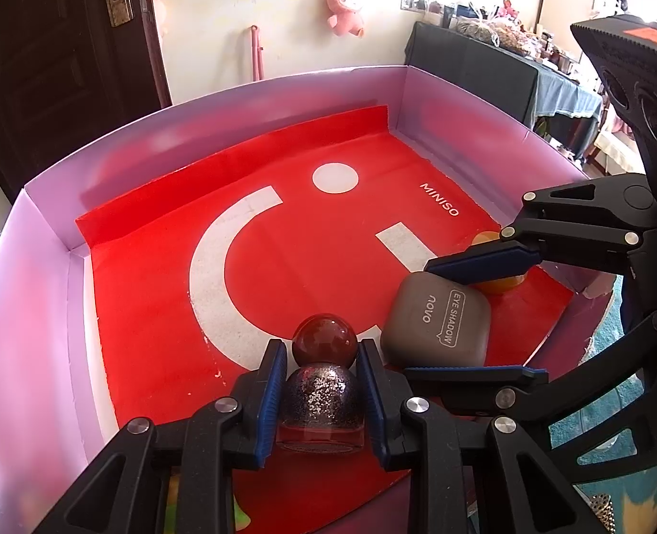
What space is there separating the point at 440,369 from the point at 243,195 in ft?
0.509

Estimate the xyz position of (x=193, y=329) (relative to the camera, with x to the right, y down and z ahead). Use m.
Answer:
(-0.065, 0.030, 0.130)

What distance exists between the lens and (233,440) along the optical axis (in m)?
0.065

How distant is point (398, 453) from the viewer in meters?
0.063

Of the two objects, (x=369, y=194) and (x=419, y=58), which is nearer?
(x=369, y=194)

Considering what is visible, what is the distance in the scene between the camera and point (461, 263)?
0.416 ft

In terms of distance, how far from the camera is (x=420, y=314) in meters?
0.119

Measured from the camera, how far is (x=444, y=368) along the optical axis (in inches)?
3.87

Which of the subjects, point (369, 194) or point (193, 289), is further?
point (369, 194)

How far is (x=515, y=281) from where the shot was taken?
0.132 meters

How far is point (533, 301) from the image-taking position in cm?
14.3

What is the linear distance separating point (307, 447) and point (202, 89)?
116.6 cm

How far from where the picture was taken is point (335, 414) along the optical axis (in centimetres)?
8.5

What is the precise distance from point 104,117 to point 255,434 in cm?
90.6

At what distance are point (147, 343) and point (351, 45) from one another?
52.01 inches

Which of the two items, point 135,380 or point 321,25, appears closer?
point 135,380

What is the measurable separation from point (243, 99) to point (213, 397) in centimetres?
17.2

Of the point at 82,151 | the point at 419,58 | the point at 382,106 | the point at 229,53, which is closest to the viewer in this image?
the point at 82,151

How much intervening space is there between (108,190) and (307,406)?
17.5 centimetres

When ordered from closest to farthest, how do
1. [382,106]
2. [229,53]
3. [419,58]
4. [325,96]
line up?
[325,96] < [382,106] < [229,53] < [419,58]

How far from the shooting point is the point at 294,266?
0.507 ft

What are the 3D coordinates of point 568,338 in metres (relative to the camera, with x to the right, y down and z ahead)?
(0.140, 0.040, 0.125)

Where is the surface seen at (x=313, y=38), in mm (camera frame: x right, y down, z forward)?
(-50, -897, 905)
